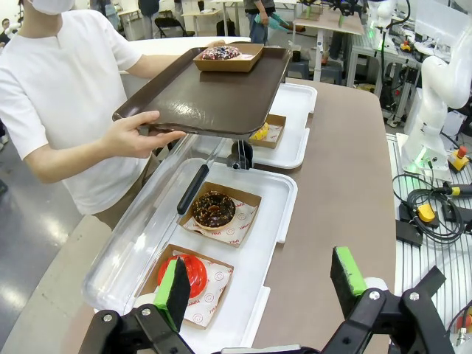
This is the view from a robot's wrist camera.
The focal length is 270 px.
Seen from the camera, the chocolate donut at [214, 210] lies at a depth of 56.2 centimeters.
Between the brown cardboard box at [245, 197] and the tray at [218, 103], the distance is 21.6 centimeters.
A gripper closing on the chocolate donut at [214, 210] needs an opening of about 9.0 centimeters.
